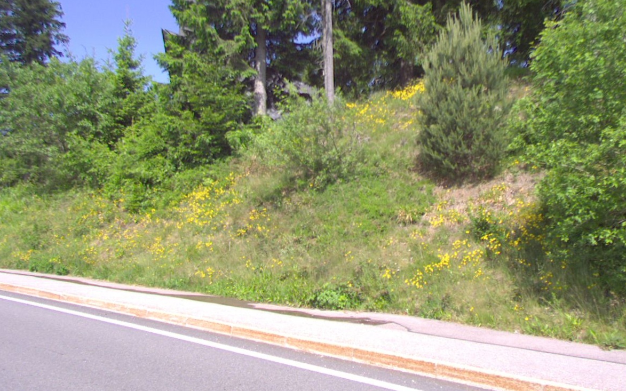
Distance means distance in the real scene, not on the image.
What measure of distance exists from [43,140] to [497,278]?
64.6 feet

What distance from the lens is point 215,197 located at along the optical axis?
15773 mm

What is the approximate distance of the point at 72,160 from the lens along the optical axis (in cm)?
2110

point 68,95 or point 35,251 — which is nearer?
point 35,251

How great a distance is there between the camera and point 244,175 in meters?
15.9

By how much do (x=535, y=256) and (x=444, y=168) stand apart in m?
4.04

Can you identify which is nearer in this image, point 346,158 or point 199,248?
point 199,248

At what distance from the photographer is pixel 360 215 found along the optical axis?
12.1 metres

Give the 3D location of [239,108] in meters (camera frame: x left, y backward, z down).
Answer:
(2.45, -17.87, -2.83)

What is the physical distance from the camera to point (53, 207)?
826 inches

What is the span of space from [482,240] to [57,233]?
14.2m

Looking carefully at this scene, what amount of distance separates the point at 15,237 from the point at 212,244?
1104cm

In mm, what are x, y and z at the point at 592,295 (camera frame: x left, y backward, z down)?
(-3993, -7515, 1394)

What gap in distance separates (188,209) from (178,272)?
3.80 m

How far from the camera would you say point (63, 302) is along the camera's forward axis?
10047 mm

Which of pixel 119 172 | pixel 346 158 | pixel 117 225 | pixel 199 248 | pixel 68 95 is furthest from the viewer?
pixel 68 95

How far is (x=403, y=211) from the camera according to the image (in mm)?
11533

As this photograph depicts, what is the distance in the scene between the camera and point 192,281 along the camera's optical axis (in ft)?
39.4

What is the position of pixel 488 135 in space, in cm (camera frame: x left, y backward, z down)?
(-370, -1124, -124)

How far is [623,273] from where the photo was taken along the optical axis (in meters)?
7.37

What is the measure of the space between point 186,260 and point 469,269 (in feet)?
22.9

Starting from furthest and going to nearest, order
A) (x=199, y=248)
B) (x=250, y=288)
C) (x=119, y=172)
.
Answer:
(x=119, y=172)
(x=199, y=248)
(x=250, y=288)

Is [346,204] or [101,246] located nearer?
[346,204]
